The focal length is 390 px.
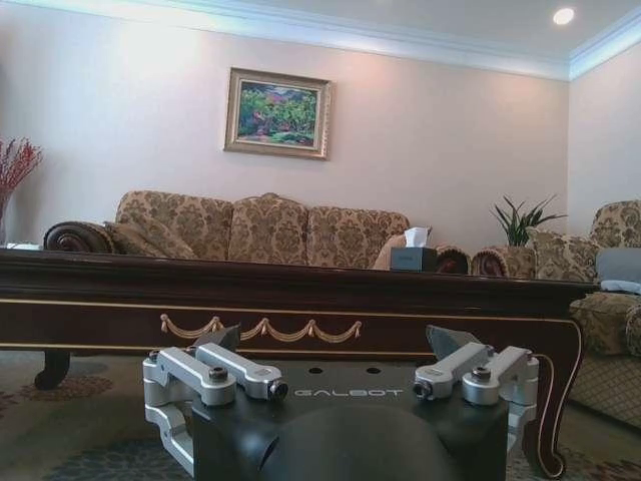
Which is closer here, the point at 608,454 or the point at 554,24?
the point at 608,454

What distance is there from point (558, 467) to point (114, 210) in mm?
2902

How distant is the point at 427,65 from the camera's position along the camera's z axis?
3289mm

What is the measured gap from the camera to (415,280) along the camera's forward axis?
921 millimetres

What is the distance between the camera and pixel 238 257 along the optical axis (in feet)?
8.624

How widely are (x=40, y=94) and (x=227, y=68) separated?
135.4cm

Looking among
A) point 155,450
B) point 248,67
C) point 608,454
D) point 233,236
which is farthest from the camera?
point 248,67

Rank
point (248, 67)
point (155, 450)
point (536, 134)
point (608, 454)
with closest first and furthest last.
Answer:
point (155, 450), point (608, 454), point (248, 67), point (536, 134)

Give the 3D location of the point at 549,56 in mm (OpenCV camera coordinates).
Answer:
(2071, -1661, 3444)

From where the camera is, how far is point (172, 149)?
2930 millimetres

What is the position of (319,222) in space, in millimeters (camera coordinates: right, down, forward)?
(28, -145, 2768)

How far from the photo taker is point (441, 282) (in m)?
0.931

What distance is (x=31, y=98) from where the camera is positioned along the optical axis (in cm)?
279.2

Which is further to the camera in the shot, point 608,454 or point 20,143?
point 20,143

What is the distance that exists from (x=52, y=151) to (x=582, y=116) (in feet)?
13.906

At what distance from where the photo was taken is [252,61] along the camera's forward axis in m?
3.060

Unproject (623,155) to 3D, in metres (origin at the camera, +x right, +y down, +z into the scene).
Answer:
(2.324, -0.664, 2.934)

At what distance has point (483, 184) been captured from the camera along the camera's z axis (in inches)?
129.67

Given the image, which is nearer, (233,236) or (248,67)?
(233,236)

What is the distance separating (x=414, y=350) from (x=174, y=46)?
299.2cm

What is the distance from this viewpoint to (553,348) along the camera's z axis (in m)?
1.021

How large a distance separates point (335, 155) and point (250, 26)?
3.972 ft

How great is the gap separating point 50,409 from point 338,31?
10.288ft
